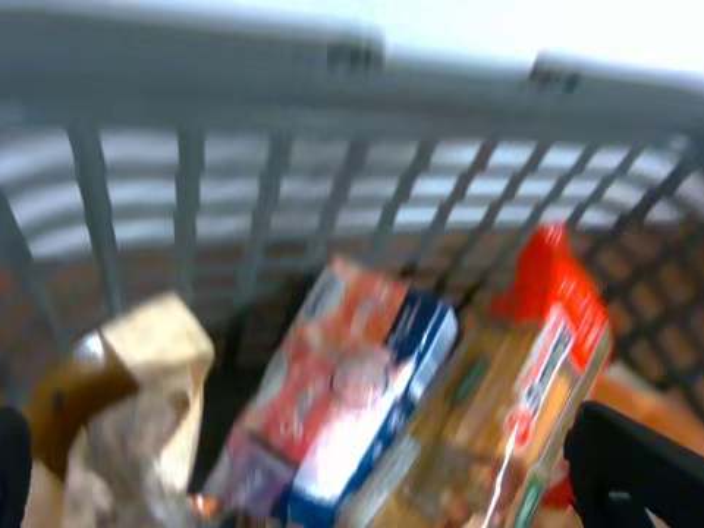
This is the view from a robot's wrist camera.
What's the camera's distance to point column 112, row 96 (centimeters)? 15.6 centimeters
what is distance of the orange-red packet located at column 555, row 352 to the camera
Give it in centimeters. 24.9 centimeters
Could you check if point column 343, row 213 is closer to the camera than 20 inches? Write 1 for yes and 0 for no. 1
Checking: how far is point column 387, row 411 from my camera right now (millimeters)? 229 millimeters
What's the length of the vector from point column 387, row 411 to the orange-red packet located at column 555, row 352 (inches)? 3.7 inches
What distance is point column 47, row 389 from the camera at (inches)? 8.8 inches
